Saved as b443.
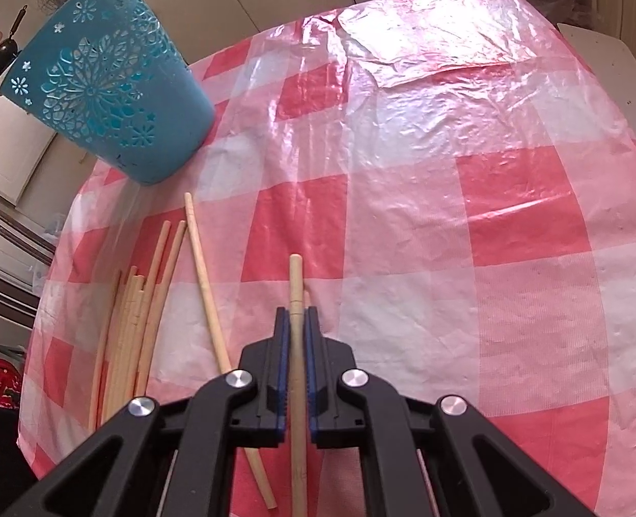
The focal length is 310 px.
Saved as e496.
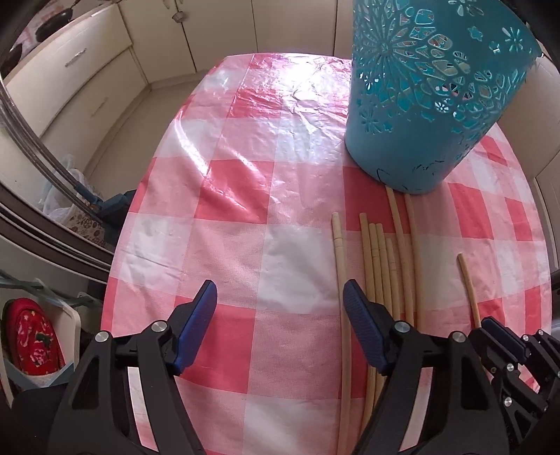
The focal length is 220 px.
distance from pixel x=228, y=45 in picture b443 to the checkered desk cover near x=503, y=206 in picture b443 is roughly 126 cm
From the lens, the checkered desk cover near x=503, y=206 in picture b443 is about 12 cm away.
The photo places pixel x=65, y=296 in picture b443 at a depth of 23 cm.
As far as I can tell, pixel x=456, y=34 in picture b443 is 17 cm from the camera.
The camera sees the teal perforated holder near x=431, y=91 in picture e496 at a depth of 7 cm.
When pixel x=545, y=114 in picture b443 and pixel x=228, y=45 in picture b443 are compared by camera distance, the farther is pixel x=228, y=45 in picture b443.
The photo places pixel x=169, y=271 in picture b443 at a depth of 17 cm.
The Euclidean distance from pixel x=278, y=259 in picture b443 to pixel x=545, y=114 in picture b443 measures 16 cm.
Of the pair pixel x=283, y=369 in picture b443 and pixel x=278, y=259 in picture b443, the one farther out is pixel x=278, y=259 in picture b443.
